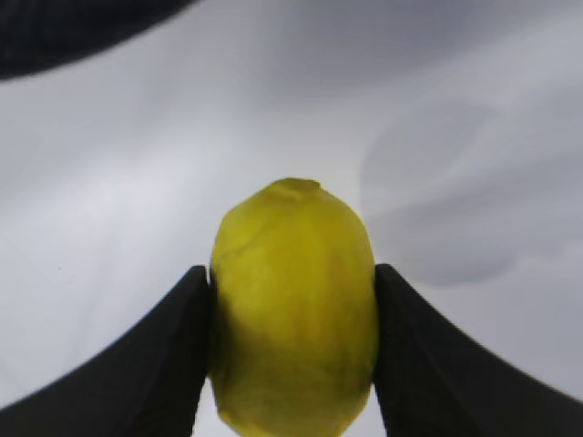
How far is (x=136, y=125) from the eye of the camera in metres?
0.186

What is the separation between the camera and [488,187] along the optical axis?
162 millimetres

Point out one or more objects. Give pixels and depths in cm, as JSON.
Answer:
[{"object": "lemon", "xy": [292, 310], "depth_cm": 9.7}]

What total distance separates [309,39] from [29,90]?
4.80 inches

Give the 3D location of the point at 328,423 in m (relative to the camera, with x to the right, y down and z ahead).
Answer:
(0.008, 0.050, 0.101)

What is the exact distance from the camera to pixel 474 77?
6.06 inches

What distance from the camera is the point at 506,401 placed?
6.3cm

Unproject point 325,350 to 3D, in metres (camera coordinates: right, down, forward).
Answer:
(0.007, 0.032, 0.097)

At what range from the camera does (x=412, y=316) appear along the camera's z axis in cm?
9.0

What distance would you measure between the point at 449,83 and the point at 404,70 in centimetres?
1.6

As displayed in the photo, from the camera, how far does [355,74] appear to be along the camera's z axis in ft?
0.533

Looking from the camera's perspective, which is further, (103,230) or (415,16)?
(103,230)

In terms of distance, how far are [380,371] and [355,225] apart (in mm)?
35

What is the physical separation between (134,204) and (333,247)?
0.121 m

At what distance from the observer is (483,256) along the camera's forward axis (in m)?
0.169

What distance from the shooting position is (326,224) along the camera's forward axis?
0.348 ft
